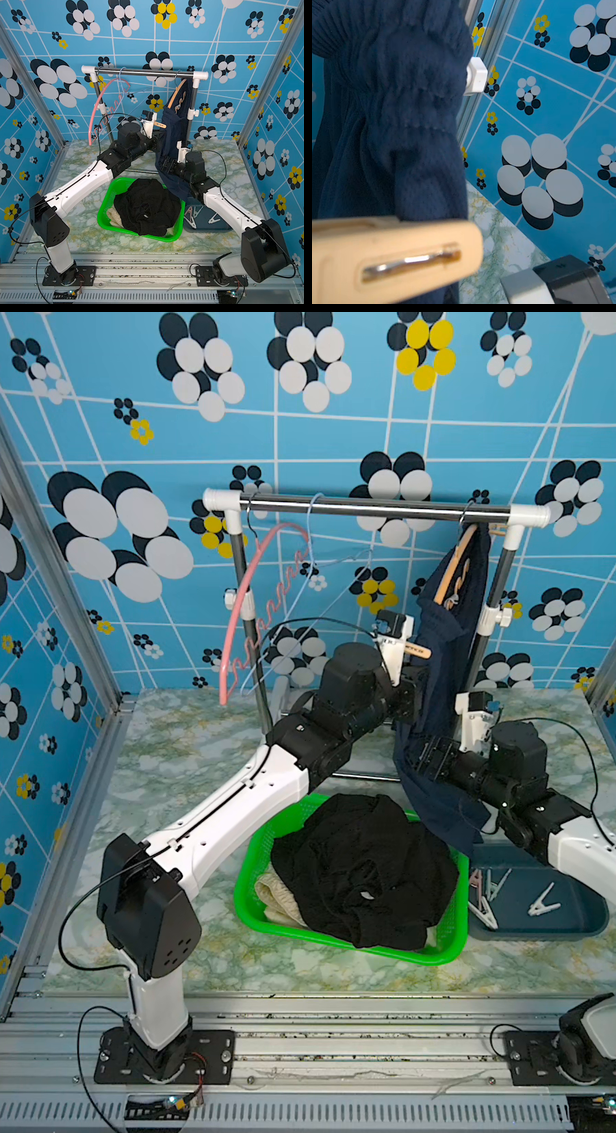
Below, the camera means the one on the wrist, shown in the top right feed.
Tell me how far into the scene the tan clothespin seen at (340, 268) sits, measured from the camera.

53 mm

Camera-wise, the spot at pixel (538, 35) or the navy shorts seen at (399, 86), which is closer?

the navy shorts seen at (399, 86)

Relative to the camera, is the spot at pixel (613, 249) nearer than the spot at pixel (421, 85)?

no

How far is the tan clothespin seen at (340, 268) from the navy shorts seen at (399, 86)?

49 mm

How far off is the spot at pixel (590, 227) from whoever took this picture?

642 mm

